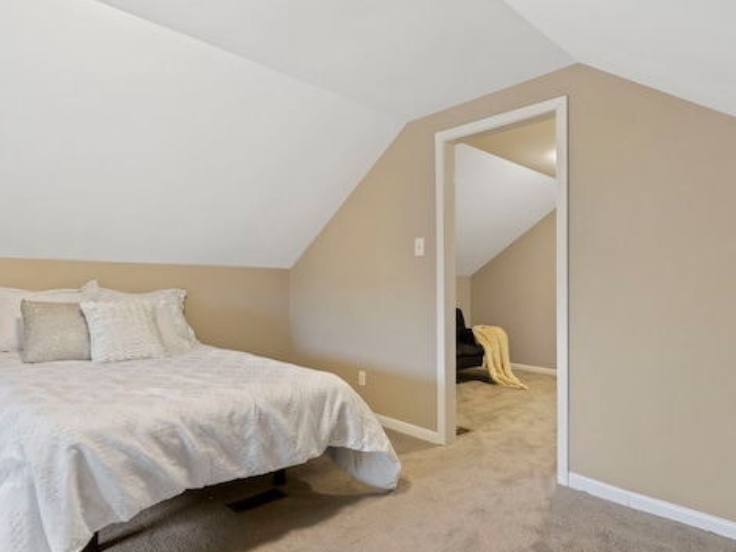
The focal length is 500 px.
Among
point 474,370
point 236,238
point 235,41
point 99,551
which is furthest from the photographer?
point 474,370

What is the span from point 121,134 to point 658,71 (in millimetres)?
2465

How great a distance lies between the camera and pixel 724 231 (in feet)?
6.56

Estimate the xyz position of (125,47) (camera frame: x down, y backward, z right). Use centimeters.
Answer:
(-100, -219, -107)

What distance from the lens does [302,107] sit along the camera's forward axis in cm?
289

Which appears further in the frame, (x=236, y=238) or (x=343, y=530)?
(x=236, y=238)

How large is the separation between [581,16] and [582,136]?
90 cm

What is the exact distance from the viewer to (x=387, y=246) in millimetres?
3381

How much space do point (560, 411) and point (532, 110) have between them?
1.54 metres

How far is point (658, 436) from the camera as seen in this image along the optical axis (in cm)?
217

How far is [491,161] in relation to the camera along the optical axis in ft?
13.6

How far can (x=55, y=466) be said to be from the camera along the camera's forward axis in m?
1.46

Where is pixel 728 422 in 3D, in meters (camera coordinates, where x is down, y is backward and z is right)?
(0.58, -1.99, 1.44)

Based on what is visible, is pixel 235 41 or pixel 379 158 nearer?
pixel 235 41

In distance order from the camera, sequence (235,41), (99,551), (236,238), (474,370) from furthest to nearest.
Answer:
1. (474,370)
2. (236,238)
3. (235,41)
4. (99,551)

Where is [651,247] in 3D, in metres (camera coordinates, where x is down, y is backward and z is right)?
(-0.12, -2.20, 1.25)

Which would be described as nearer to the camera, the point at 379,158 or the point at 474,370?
the point at 379,158

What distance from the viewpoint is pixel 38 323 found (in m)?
2.66

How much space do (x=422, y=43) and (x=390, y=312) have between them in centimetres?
170

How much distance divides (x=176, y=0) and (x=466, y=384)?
12.9 ft

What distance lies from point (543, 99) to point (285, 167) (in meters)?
1.61

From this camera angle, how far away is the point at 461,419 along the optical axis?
360 centimetres

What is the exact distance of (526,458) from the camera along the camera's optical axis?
2816 millimetres
